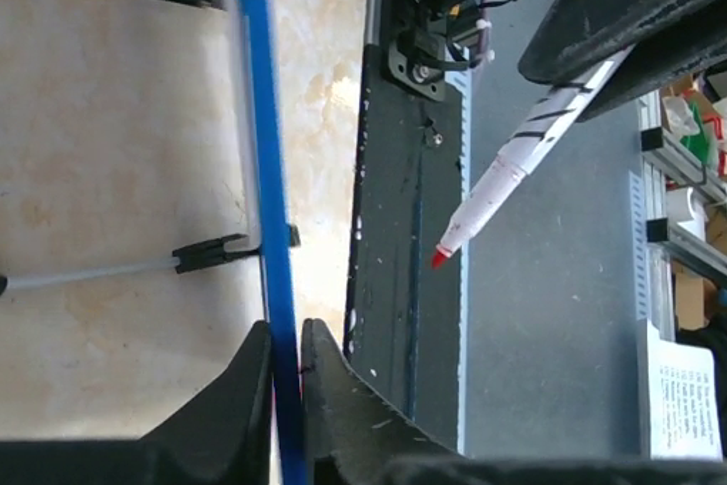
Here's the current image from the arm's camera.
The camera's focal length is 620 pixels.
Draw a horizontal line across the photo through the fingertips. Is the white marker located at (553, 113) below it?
no

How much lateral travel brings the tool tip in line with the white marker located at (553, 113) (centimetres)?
6.6 centimetres to the right

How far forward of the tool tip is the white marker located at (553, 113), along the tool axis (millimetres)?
45 millimetres

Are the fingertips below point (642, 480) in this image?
no

